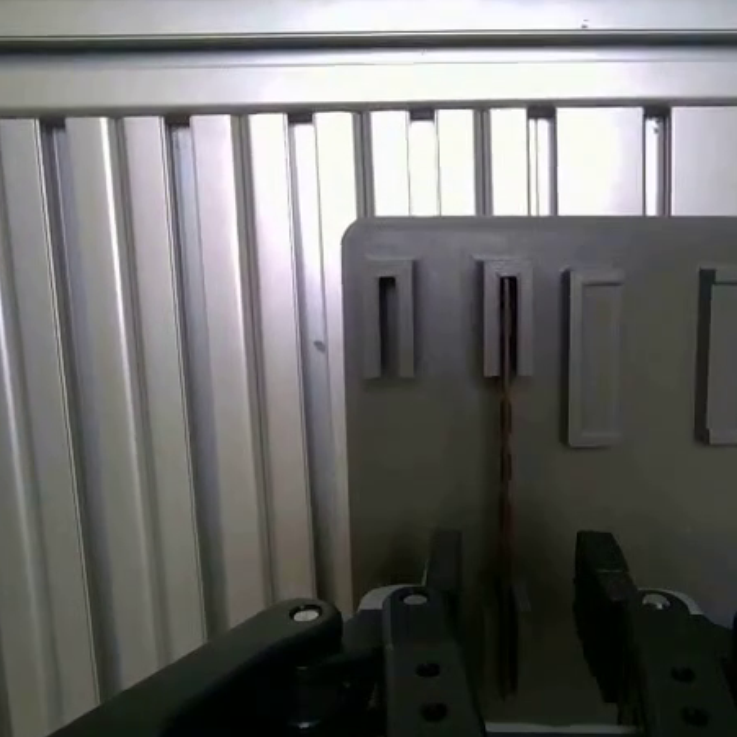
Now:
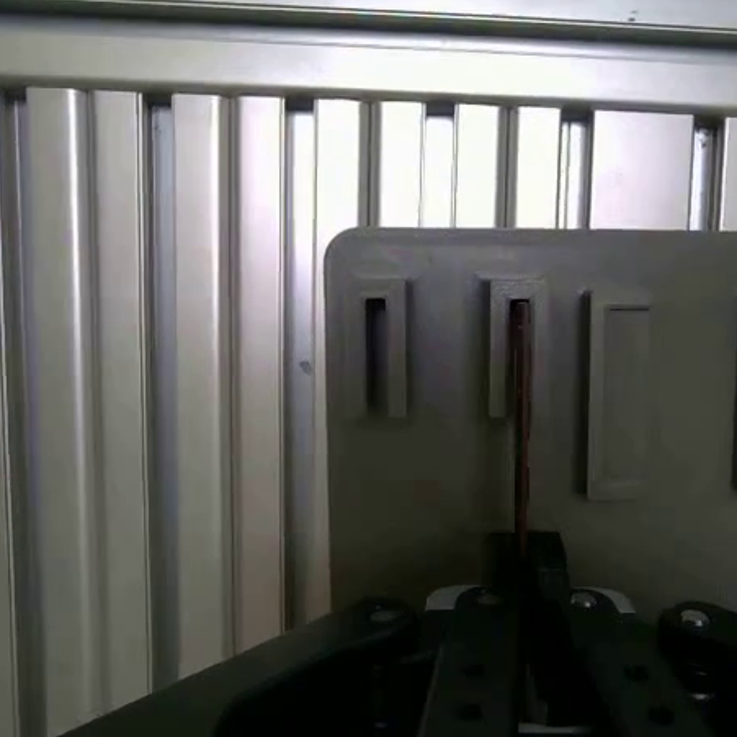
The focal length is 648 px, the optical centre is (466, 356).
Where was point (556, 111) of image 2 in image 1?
[523, 111]
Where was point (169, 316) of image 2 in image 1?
[199, 308]
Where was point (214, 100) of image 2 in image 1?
[226, 118]
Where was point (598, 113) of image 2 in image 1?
[560, 110]
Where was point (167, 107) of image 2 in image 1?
[186, 126]
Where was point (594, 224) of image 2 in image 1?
[562, 208]
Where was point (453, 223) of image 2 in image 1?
[440, 212]
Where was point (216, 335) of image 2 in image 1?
[241, 323]
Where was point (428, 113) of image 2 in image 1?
[412, 118]
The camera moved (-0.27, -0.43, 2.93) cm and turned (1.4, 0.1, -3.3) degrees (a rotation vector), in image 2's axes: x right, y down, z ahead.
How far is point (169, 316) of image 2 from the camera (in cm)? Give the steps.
Same point in image 1: (199, 308)
Lens distortion: small
Corrected for the turn = (199, 308) rotated by (-1.4, -0.1, 3.3) degrees = (201, 309)
Parallax in x = 201 − 169 = 32 px
Pixels from centre = 201 − 466 = -265 px
Depth = (focal length × move right − pixels from centre × move ahead) ÷ parallax = (648 × (-0.27) − (-265) × 2.93) ÷ 32 = (-174.96 − (-776.45)) ÷ 32 = 601.49 ÷ 32 = 18.8 cm
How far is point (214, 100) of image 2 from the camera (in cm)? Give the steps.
Same point in image 1: (226, 118)
Lens distortion: small
Corrected for the turn = (226, 118) rotated by (-1.4, -0.1, 3.3) degrees = (240, 122)
Parallax in x = 240 − 214 = 26 px
Pixels from centre = 240 − 466 = -226 px
Depth = (focal length × move right − pixels from centre × move ahead) ÷ parallax = (648 × (-0.27) − (-226) × 2.93) ÷ 26 = (-174.96 − (-662.18)) ÷ 26 = 487.22 ÷ 26 = 18.7 cm
